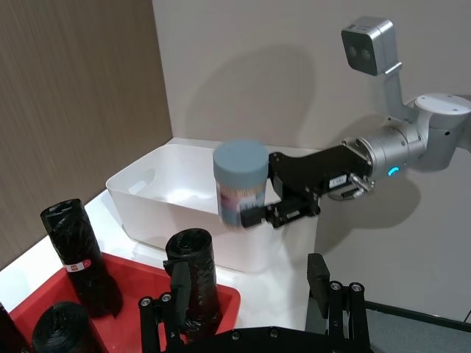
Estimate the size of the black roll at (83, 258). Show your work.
Actual span ≈ 15.6 cm
Edges: (58, 203), (108, 313)
Span in the image = sqrt((108 - 58)^2 + (313 - 203)^2) = 121 px
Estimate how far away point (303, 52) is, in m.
0.723
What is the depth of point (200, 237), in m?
0.289
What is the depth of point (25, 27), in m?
0.474
